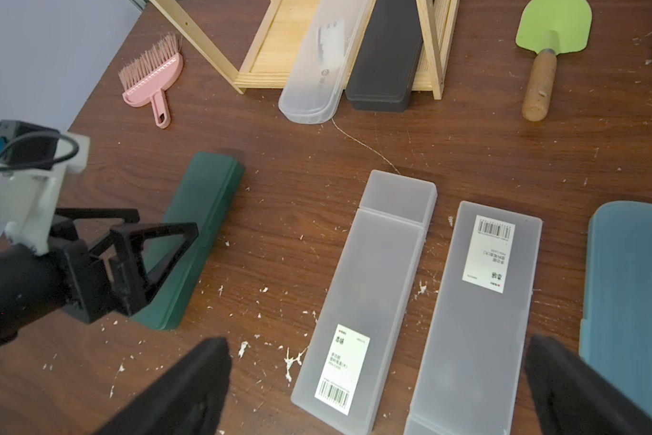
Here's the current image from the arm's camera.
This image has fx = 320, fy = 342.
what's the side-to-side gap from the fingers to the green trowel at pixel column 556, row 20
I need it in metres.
0.217 m right.
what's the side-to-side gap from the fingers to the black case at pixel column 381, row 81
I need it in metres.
0.016 m right.
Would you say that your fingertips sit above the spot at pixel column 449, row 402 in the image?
Yes.
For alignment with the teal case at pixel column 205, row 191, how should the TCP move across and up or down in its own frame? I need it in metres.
0.208 m left; 0.115 m down.
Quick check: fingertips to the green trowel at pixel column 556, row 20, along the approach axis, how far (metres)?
Roughly 0.346 m.
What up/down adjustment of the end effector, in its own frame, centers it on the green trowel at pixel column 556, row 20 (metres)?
0.070 m up.
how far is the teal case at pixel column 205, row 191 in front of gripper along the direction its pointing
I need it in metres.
Roughly 0.296 m.
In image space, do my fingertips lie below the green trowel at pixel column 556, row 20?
Yes.
